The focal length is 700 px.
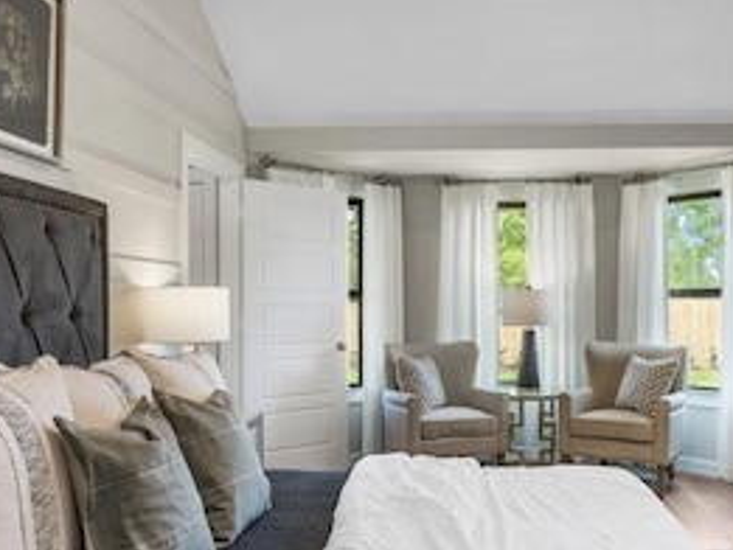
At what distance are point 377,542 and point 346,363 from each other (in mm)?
3470

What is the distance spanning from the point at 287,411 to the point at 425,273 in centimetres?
171

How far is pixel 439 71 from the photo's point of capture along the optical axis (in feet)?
14.3

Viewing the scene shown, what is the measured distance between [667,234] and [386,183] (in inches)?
85.9

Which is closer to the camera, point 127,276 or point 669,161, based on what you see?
point 127,276

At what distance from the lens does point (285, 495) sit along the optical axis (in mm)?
2162

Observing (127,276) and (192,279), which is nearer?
(127,276)

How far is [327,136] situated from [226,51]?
0.86m

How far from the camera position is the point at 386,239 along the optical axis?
5.39m

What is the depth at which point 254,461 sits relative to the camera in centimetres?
194

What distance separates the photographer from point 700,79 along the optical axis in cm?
415

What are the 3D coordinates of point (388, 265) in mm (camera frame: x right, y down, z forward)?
(216, -66, 5414)

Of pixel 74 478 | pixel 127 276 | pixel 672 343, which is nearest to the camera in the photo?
pixel 74 478

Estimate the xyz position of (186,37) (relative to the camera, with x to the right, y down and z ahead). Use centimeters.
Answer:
(-88, -121, 380)

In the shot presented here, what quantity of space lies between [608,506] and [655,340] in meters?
3.58

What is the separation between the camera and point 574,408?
14.8 ft

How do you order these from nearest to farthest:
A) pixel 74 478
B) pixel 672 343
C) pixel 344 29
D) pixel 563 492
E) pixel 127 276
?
pixel 74 478 < pixel 563 492 < pixel 127 276 < pixel 344 29 < pixel 672 343

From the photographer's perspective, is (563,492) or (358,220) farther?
(358,220)

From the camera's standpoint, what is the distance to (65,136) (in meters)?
2.63

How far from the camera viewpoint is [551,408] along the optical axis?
4.97 meters

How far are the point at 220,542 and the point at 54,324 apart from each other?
0.99 meters

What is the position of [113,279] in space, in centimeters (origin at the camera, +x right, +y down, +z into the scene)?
(-97, 2, 293)

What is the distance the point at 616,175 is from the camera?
533 cm
